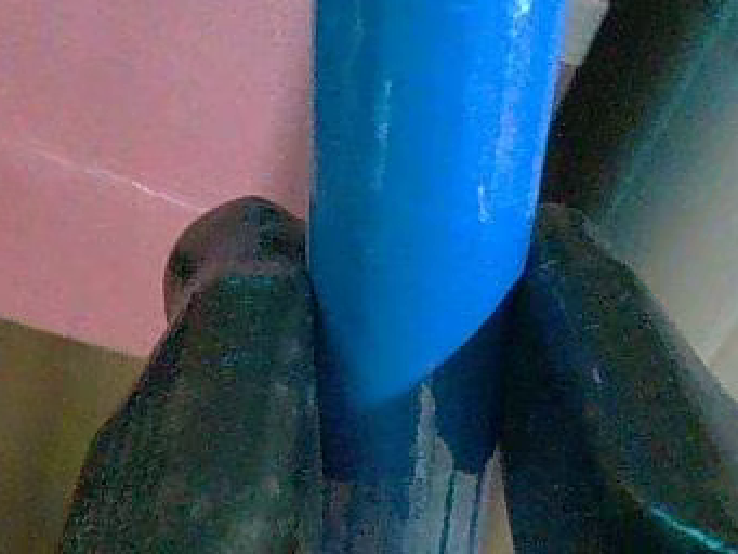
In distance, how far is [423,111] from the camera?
67 mm

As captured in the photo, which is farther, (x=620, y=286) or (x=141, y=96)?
(x=141, y=96)

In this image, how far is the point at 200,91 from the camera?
446 mm

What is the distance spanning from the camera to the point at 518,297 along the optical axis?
79 millimetres

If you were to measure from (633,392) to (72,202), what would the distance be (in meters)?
0.463

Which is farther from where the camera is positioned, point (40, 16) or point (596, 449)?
point (40, 16)

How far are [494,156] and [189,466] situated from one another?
0.033 meters

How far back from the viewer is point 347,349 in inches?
3.08

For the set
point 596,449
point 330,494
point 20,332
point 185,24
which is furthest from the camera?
point 20,332

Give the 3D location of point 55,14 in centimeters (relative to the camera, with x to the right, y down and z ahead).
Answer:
(-15.8, -13.2, 42.6)

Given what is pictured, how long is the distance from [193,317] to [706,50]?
0.492m

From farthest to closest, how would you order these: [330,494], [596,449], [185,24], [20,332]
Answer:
[20,332]
[185,24]
[330,494]
[596,449]

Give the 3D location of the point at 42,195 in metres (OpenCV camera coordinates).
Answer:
(-0.184, -0.046, 0.486)

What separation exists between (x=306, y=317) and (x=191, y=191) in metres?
0.418

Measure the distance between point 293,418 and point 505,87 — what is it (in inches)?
1.16

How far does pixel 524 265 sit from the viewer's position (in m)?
0.080

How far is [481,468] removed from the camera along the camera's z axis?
8.9 cm

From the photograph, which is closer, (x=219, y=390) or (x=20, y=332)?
(x=219, y=390)

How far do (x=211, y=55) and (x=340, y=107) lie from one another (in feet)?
1.269

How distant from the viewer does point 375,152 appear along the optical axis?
6.9 centimetres

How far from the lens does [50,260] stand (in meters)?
0.510

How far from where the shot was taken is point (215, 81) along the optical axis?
1.452ft

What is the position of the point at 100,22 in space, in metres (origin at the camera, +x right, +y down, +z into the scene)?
(-0.135, -0.128, 0.428)
